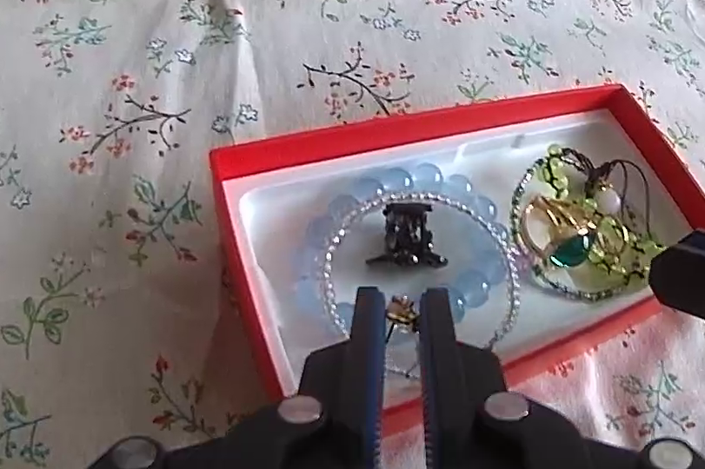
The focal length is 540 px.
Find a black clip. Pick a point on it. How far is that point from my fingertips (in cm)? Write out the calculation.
Where the fingertips would meet: at (398, 311), depth ≈ 13.1 cm
Black clip: at (409, 238), depth ≈ 16.2 cm
Forward = object depth - fingertip depth = 16.2 - 13.1 = 3.1 cm
Right of the fingertips ≈ 0.4 cm
Down from the fingertips ≈ -1.5 cm
Distance = sqrt(forward^2 + right^2 + down^2) = sqrt(3.1^2 + 0.4^2 + (-1.5)^2) = 3.5 cm
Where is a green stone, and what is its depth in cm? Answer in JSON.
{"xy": [566, 251], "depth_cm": 17.6}
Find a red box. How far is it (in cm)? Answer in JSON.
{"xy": [335, 144], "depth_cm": 17.8}
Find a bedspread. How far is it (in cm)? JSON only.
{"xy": [75, 60], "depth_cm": 22.6}
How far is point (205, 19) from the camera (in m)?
0.264
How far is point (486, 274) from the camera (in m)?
0.169
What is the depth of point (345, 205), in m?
0.172
